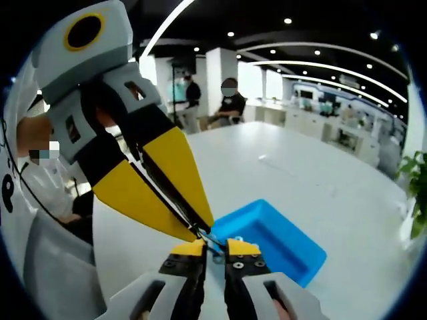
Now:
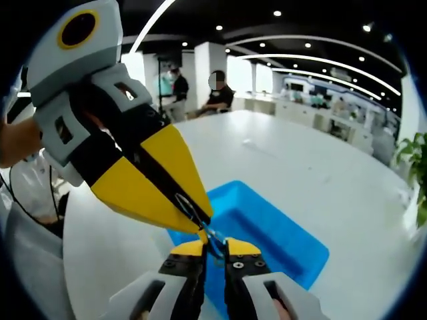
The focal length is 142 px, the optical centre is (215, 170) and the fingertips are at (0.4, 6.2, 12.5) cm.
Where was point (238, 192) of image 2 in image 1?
[261, 208]
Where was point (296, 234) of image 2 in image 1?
[303, 241]
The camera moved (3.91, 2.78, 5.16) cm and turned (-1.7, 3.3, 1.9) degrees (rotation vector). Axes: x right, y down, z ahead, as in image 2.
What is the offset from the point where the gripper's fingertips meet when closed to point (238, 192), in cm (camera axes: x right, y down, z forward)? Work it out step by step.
In image 1: (261, 208)
Lens distortion: too large to triangulate
Depth ≈ 20.8 cm
Right of the camera = (x - centre x) * depth / focal length = (238 - 215) * 20.8 / 142 = 3.4 cm
Down from the camera = (y - centre y) * depth / focal length = (192 - 170) * 20.8 / 142 = 3.2 cm
From the fingertips = (right, down, depth) - fingertips = (3.4, 3.2, 20.8) - (0.4, 6.2, 12.5) = (3.0, -3.0, 8.3) cm
Between the fingers? no
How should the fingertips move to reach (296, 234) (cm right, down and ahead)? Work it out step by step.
In image 1: (303, 241)
Lens distortion: too large to triangulate
Depth ≈ 13.2 cm
Right of the camera ≈ 9.4 cm
Down from the camera ≈ 7.3 cm
From the fingertips = (right, down, depth) - fingertips = (9.4, 7.3, 13.2) - (0.4, 6.2, 12.5) = (9.0, 1.1, 0.7) cm
Between the fingers? no
